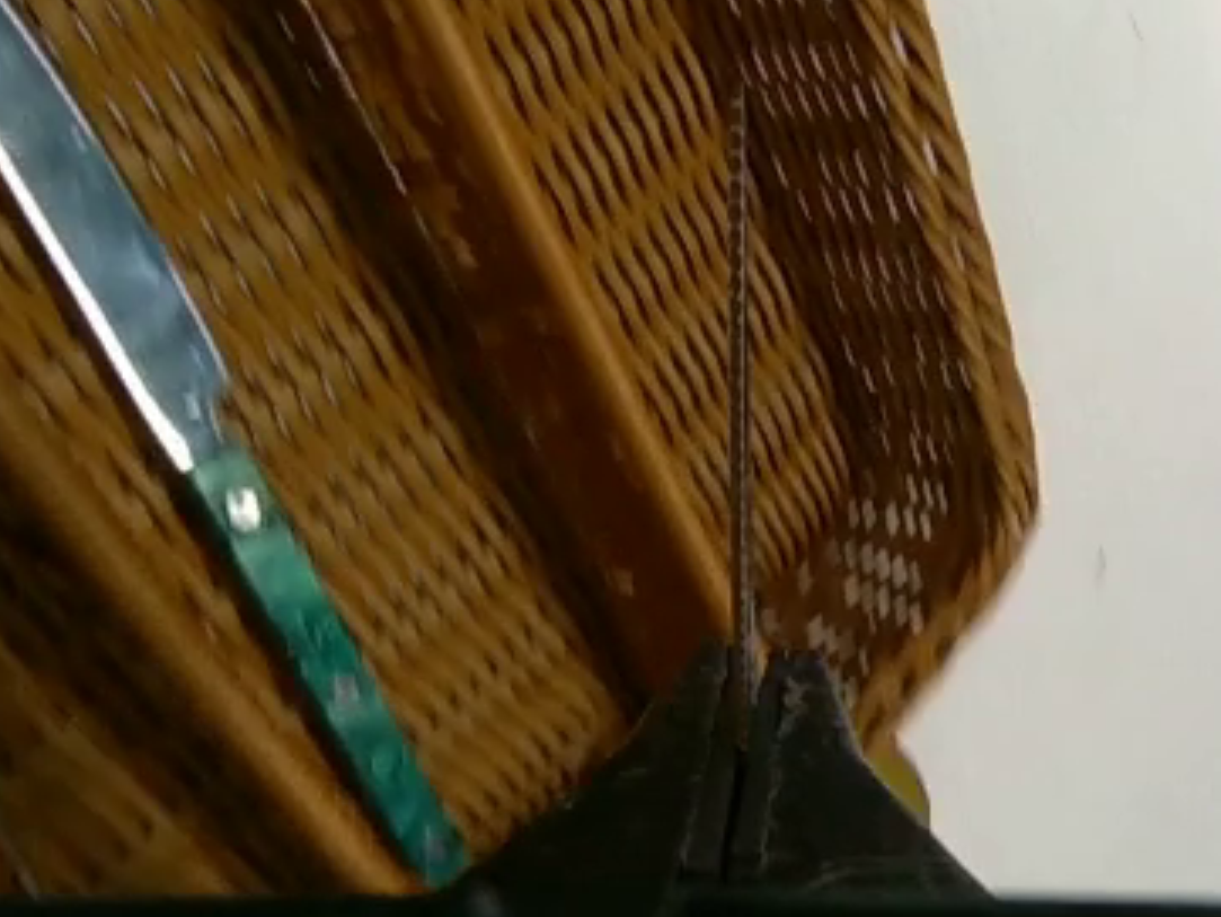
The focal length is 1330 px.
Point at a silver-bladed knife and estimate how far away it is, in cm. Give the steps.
Location: (103, 252)
Endpoints: (82, 318), (170, 267)
Size in the image = √((170 − 82)² + (318 − 267)²) = 102 px
Real size ≈ 1.7 cm
Distance = focal length × real size / size in the image = 1330 × 1.7 / 102 = 22.2 cm
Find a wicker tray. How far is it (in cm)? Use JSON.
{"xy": [424, 157], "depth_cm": 23.7}
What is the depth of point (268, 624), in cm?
25.4
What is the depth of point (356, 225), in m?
0.257
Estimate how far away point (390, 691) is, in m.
0.289
